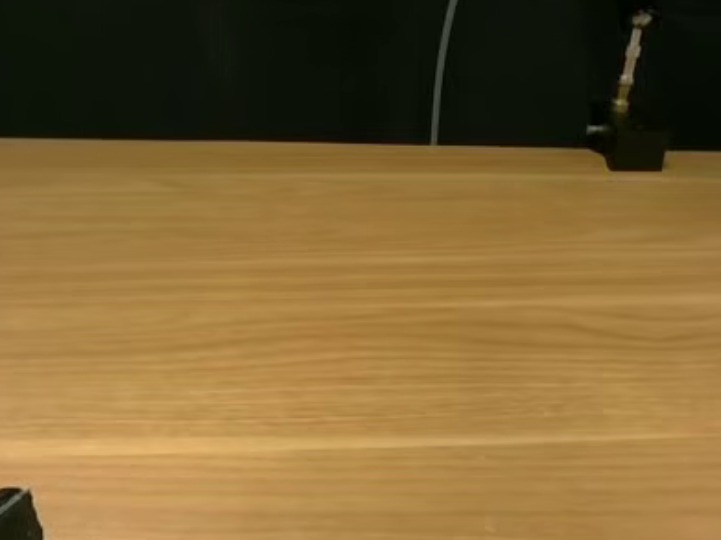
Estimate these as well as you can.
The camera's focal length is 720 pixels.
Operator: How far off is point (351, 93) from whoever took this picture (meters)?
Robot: 0.687
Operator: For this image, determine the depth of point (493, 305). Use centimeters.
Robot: 40.7
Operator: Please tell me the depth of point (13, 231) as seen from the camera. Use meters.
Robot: 0.456
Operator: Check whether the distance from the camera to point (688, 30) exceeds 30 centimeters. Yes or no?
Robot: yes
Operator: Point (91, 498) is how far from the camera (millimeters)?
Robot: 279
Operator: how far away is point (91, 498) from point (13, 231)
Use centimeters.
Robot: 23.9
